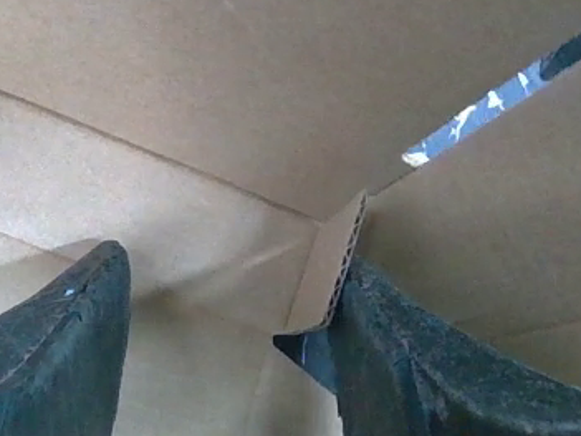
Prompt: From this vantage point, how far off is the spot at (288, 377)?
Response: ~6.1 in

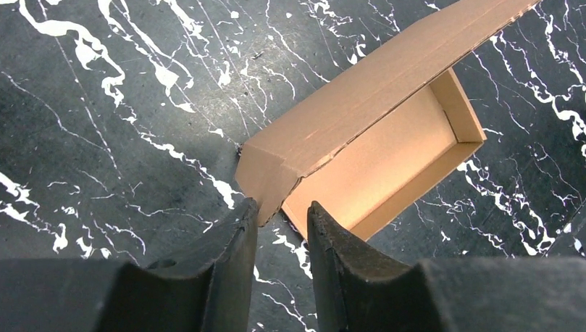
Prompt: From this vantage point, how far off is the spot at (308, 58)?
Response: ~11.5 in

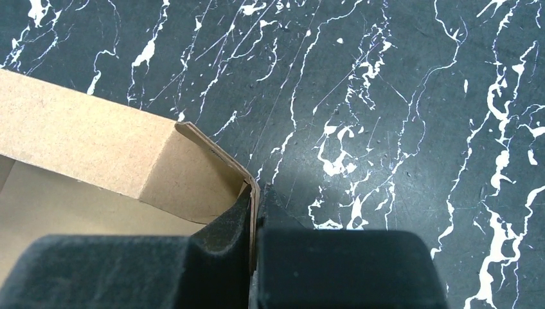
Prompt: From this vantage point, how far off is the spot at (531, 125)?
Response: ~8.0 in

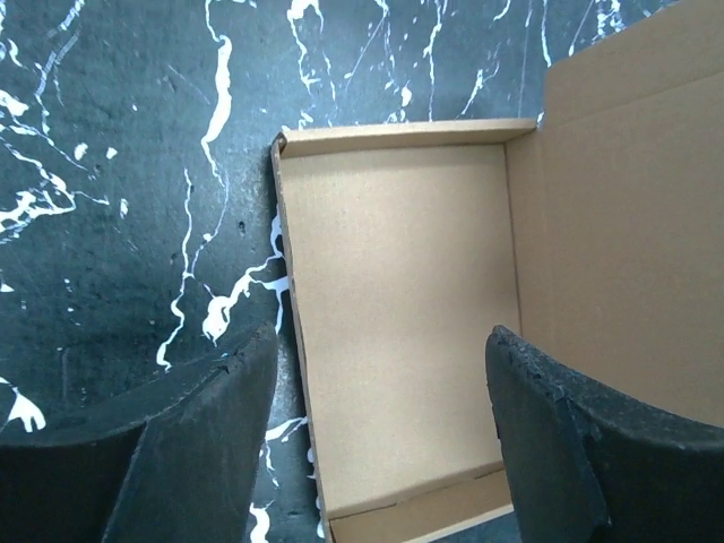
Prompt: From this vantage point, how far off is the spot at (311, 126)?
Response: ~9.5 in

